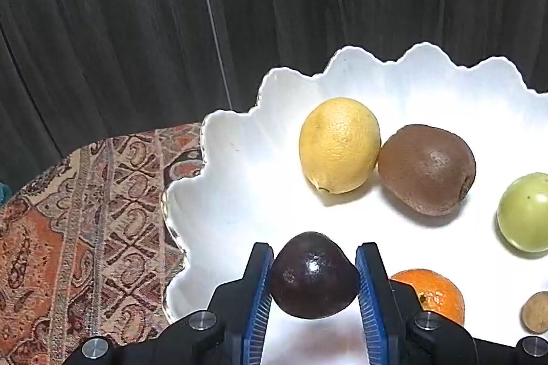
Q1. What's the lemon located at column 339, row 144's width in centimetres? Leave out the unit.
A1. 5.0

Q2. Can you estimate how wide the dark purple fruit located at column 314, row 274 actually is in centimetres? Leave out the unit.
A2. 2.7

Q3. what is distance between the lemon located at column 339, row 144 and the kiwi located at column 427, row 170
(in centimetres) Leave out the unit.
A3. 5.4

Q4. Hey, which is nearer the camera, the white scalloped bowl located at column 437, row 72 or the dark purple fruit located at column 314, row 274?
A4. dark purple fruit

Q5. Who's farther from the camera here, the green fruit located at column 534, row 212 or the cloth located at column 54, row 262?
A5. cloth

